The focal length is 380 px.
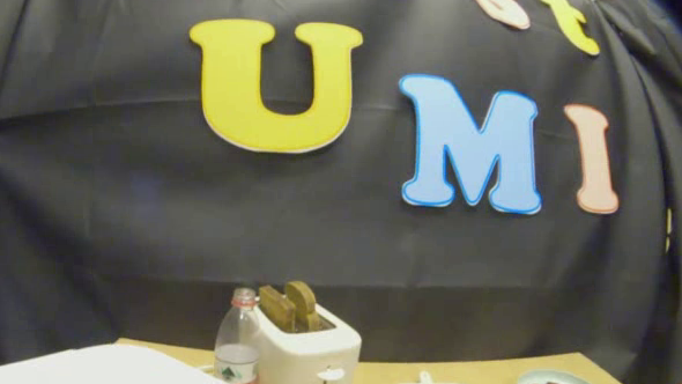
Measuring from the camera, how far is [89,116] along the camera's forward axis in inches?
25.94

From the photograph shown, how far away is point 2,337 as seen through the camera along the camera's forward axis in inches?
22.30

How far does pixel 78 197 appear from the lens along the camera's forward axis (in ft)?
2.108

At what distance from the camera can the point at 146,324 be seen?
2.205ft

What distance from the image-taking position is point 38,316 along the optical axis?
1.986ft

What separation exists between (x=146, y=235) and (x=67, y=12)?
74.5 centimetres

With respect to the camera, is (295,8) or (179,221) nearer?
(179,221)

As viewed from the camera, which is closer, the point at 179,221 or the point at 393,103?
the point at 179,221

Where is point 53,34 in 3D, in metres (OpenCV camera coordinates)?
(-0.673, -0.525, 0.674)

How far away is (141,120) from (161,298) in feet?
1.444

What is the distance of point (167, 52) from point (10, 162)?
47.9 centimetres

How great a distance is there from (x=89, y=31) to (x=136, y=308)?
0.789 metres

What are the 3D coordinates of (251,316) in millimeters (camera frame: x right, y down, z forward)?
(-123, 203, 492)

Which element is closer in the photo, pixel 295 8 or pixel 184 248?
pixel 184 248

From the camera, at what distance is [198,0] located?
2.413 ft

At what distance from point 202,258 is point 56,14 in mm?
866

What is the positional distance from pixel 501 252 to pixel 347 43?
597 mm

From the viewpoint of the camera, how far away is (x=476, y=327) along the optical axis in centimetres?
77.2

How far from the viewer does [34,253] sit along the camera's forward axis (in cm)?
61.0

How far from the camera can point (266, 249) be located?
714 millimetres

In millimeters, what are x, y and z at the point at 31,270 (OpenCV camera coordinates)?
(-697, 187, 606)
